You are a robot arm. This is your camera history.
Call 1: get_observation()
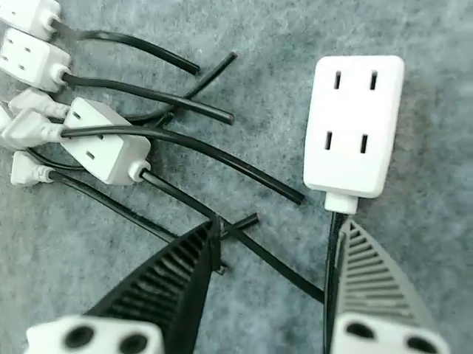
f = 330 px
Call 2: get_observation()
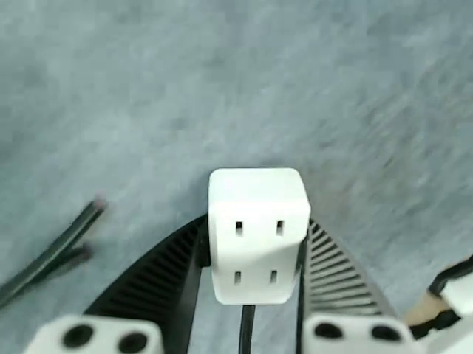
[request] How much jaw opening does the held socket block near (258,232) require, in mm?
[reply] 31
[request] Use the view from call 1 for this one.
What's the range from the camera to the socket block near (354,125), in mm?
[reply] 117
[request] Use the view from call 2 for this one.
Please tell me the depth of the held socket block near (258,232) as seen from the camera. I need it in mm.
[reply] 105
